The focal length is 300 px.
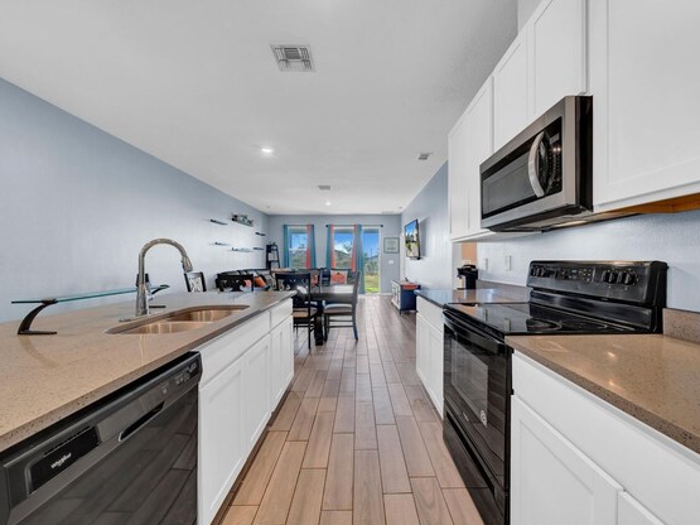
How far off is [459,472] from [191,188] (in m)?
5.54

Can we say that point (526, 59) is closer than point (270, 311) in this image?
Yes

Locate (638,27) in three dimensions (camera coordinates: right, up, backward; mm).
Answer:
(851, 691, -847)

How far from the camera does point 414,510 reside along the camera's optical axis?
1.42 m

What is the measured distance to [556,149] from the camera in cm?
112

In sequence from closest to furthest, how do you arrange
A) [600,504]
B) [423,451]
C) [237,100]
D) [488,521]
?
[600,504]
[488,521]
[423,451]
[237,100]

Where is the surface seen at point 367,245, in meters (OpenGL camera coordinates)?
(0.59, 0.54, -9.53)

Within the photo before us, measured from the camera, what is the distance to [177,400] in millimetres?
1014

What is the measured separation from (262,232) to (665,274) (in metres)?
9.06

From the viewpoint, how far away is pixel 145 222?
4.15 meters

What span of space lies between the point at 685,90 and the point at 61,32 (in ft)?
10.1

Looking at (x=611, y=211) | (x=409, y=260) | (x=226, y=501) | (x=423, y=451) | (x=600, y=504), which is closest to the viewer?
(x=600, y=504)

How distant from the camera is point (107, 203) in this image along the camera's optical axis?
354cm

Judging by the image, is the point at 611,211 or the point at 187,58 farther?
the point at 187,58

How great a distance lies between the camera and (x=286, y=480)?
1646 mm

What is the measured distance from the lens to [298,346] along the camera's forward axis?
4.17 meters

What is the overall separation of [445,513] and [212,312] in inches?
69.3

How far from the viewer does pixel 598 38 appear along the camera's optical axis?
98cm

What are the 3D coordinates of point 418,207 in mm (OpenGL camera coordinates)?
(1498, 1193, -6445)

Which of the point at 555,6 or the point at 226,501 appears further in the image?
the point at 226,501

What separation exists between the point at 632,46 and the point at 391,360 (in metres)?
3.20

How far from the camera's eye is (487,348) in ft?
4.01

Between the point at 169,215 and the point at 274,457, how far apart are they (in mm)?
4123
